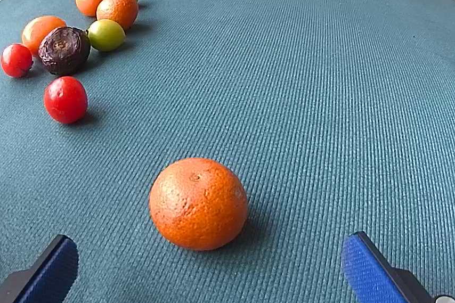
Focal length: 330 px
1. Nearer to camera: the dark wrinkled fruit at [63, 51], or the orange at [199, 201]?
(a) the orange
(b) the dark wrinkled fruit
(a) the orange
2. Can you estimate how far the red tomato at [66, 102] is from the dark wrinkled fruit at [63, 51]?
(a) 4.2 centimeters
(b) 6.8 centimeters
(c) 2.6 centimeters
(b) 6.8 centimeters
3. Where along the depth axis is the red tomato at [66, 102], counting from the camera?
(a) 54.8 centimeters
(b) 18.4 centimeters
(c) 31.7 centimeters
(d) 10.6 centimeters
(b) 18.4 centimeters
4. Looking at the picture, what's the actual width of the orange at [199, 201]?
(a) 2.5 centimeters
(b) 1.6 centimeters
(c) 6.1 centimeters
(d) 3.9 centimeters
(d) 3.9 centimeters
